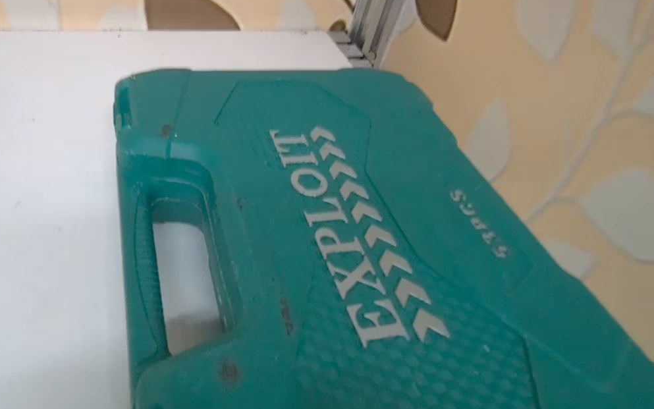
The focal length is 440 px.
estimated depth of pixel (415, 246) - 8.2 inches
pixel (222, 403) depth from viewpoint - 5.2 inches
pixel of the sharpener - not in view
